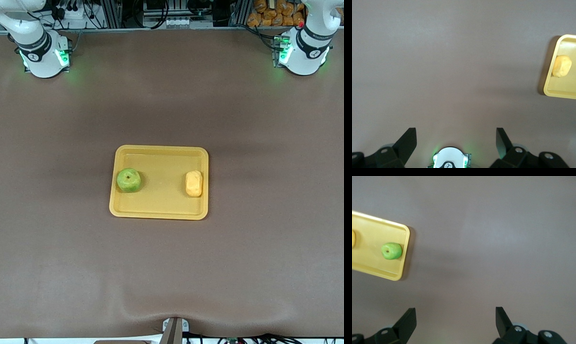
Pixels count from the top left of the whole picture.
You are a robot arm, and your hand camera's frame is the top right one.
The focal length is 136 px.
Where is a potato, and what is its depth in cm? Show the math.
Position in the image: (562, 65)
Edges: (559, 77), (565, 55)
Size in pixels = √((565 - 559)² + (77 - 55)²) = 23 px
Real size ≈ 9.4 cm
Distance from the camera = focal length · real size / size in pixels = 136 · 9.4 / 23 = 55.6 cm
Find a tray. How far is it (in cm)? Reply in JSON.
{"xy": [559, 89], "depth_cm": 61.7}
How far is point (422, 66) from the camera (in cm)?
61.3
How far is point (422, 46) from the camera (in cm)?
58.9
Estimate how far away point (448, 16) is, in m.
0.552
